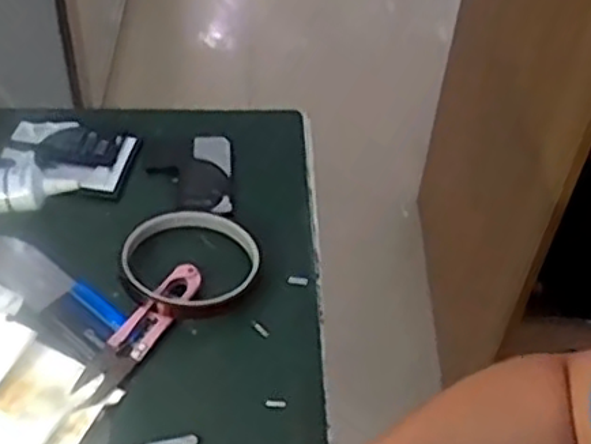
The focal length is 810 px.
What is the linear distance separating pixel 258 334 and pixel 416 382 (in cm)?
143.2

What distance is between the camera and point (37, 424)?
0.42 m

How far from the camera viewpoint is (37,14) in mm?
1213

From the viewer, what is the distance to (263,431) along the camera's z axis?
1.406 feet

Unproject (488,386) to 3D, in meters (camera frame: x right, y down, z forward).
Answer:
(0.099, 0.084, 0.414)

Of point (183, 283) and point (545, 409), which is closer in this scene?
point (545, 409)

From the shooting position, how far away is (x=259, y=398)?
0.44 m

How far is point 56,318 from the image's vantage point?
0.47m

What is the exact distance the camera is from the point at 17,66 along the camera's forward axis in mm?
1275

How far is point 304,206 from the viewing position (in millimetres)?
553

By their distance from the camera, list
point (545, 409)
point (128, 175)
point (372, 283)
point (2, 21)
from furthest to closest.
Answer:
point (372, 283) → point (2, 21) → point (128, 175) → point (545, 409)

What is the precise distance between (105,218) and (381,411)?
4.103 ft

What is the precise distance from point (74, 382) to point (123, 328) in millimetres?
40

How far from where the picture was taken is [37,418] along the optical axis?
0.42 m

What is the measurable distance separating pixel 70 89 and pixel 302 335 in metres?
0.95

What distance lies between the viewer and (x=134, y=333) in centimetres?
46.7

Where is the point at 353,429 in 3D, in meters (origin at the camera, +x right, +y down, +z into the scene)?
(0.119, 0.426, 1.656)

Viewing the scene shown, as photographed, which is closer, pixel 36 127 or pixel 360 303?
pixel 36 127

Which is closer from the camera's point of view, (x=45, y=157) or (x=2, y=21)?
(x=45, y=157)

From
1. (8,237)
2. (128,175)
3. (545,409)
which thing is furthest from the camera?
(128,175)

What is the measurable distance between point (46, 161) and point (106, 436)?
0.719 ft

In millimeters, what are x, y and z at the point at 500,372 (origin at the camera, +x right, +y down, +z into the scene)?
(106, 78, 420)

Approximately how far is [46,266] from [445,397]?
25.4 cm
